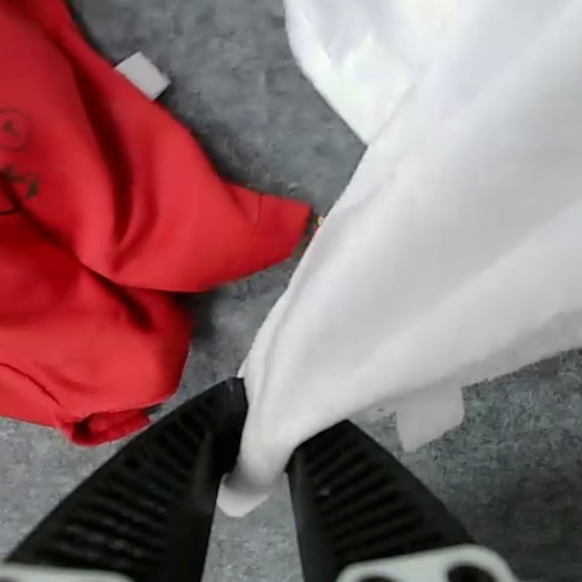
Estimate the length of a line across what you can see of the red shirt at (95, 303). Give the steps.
True size ≈ 13.8 cm
Endpoints: (95, 53), (95, 442)
Size in pixels = 442 − 53 = 389 px
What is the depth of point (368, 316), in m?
0.126
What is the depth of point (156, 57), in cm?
20.1
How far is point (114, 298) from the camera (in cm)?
19.5
